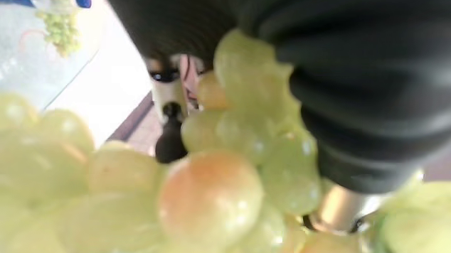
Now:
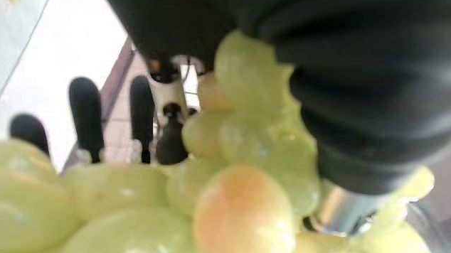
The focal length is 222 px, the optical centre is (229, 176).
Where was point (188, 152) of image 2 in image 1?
on the gripper
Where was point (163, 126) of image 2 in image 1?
on the gripper
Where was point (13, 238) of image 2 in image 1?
out of view
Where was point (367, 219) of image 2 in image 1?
on the gripper
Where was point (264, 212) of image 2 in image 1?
moved
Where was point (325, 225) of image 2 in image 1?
on the gripper
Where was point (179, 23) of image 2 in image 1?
on the gripper
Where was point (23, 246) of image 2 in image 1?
out of view
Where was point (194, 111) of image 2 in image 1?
on the gripper
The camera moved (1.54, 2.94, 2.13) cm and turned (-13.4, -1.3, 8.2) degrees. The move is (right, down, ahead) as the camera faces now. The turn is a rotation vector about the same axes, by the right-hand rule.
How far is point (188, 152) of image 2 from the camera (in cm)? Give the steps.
Match in image 1: it moves with the camera, so can't triangulate
Estimated depth ≈ 9.8 cm
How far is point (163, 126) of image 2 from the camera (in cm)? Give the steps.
Match in image 1: it moves with the camera, so can't triangulate
Estimated depth ≈ 11.6 cm
